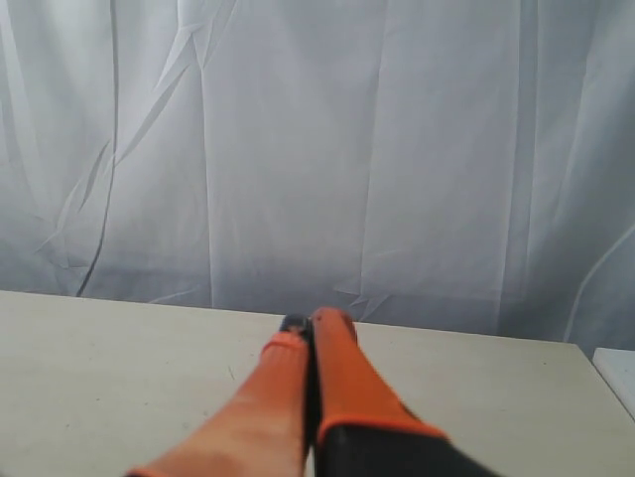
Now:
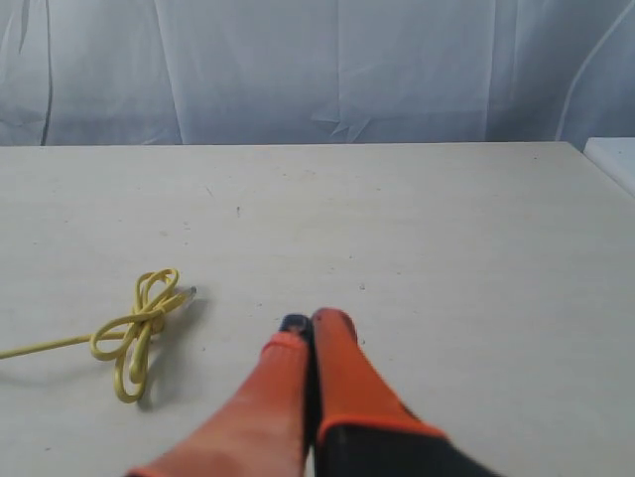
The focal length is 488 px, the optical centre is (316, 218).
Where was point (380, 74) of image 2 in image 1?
[401, 258]
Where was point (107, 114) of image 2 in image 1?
[147, 267]
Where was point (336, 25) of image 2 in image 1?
[364, 215]
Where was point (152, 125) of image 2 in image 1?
[186, 280]
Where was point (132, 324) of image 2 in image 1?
out of view
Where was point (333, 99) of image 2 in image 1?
[356, 275]
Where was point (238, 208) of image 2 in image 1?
hidden
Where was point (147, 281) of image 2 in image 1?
out of view
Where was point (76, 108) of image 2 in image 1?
[121, 259]
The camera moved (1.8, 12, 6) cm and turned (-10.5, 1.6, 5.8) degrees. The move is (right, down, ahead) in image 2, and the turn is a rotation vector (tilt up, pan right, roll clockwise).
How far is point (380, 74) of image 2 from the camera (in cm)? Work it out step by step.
In image 1: (401, 258)
Lens distortion: small
With the camera's turn undone = (401, 258) rotated by (10.5, -1.6, -5.8) degrees = (386, 160)
Disparity in y = 160 - 74 = 86 px
Pixels from centre = 160 - 218 = -58 px
Depth = (focal length · move down - pixels from centre · move ahead) / disparity = (488 · 12 - (-58) · 6) / 86 = (5856 - (-348)) / 86 = 6204 / 86 = 72.1 cm
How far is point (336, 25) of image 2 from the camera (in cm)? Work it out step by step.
In image 1: (364, 215)
Lens distortion: small
With the camera's turn undone = (364, 215) rotated by (10.5, -1.6, -5.8) degrees = (346, 120)
Disparity in y = 120 - 25 = 95 px
Pixels from centre = 120 - 218 = -98 px
Depth = (focal length · move down - pixels from centre · move ahead) / disparity = (488 · 12 - (-98) · 6) / 95 = (5856 - (-588)) / 95 = 6444 / 95 = 67.8 cm
